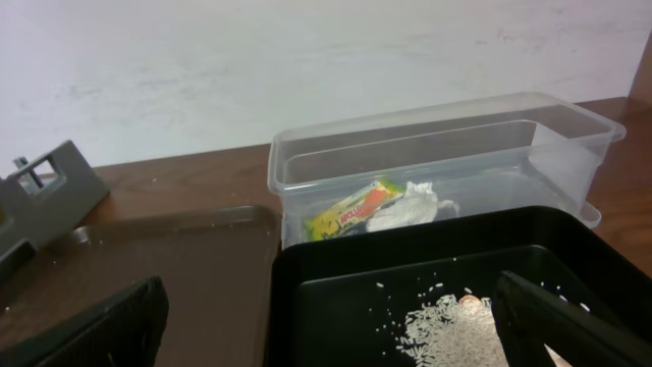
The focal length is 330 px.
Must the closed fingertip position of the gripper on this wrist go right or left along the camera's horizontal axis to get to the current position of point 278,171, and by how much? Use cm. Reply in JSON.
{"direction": "left", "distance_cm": 4.2}

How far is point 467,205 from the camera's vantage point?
343mm

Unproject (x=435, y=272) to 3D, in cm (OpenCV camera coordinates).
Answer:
(10.6, 8.5, 30.9)

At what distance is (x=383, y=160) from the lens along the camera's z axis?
1.331ft

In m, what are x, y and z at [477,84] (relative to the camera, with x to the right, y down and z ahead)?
(0.275, -0.174, 0.585)

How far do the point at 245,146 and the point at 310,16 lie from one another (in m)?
0.255

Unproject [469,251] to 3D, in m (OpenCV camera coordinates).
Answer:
(0.142, 0.067, 0.319)

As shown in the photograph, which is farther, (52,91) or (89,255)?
(52,91)

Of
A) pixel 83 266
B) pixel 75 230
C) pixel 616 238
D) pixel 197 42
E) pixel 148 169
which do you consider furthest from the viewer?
pixel 148 169

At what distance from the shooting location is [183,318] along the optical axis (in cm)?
30.3

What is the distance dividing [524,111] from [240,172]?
1.336 ft

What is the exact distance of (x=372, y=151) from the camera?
1.310ft

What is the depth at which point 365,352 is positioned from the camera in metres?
0.254

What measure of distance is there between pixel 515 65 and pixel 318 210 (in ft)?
1.602

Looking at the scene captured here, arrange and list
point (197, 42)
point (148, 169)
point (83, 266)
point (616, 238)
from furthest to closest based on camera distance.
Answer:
1. point (148, 169)
2. point (197, 42)
3. point (83, 266)
4. point (616, 238)

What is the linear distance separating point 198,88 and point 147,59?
0.293 feet

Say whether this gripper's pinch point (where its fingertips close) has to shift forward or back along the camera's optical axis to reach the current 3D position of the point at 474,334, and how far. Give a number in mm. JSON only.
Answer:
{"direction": "forward", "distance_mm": 154}

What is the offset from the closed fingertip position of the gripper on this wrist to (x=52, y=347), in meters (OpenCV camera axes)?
(-0.050, -0.004, -0.034)

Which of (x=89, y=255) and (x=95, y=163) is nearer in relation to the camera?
(x=89, y=255)

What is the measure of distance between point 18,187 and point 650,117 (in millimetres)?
905

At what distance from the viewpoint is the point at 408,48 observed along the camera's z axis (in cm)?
55.0

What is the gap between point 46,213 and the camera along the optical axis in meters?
0.426

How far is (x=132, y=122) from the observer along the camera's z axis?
0.597 m

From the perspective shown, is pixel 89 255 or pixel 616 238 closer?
pixel 616 238

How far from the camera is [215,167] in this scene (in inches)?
22.42

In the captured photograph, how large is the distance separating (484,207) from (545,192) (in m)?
0.061

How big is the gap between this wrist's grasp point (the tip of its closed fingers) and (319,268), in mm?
227
